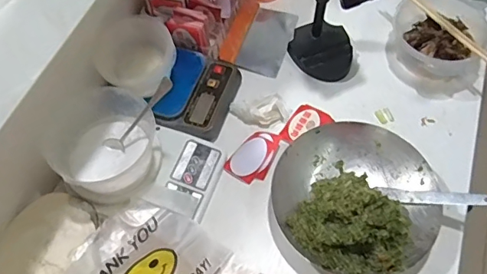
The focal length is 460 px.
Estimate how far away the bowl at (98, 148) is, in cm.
63.6
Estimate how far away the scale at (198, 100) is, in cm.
74.5
